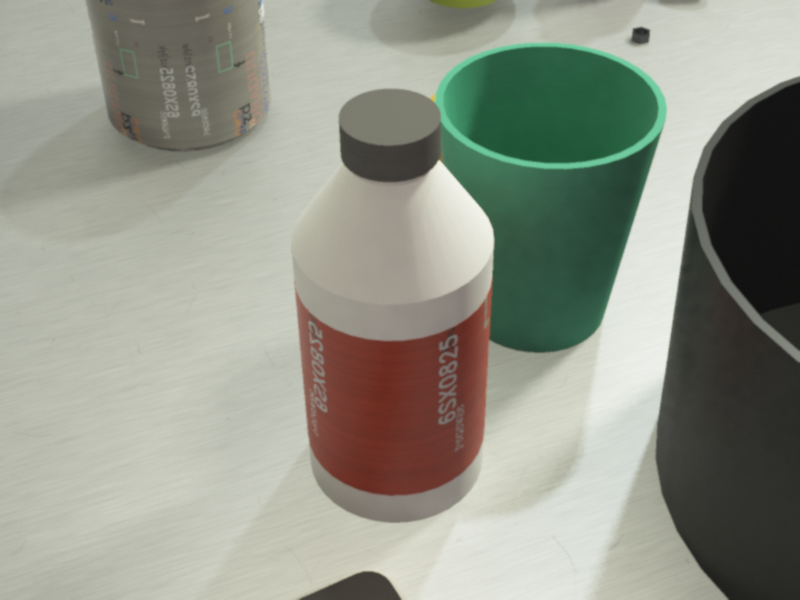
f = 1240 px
Looking at this photo, is the cup at (551, 204) or the bottle at (393, 316) farther from where the picture was taken?
the cup
How far is the bottle at (393, 316) located from the cup at (551, 204) in meters?
0.094 m
Depth of the surface at (335, 524) from the viewer in meters?
0.438 m
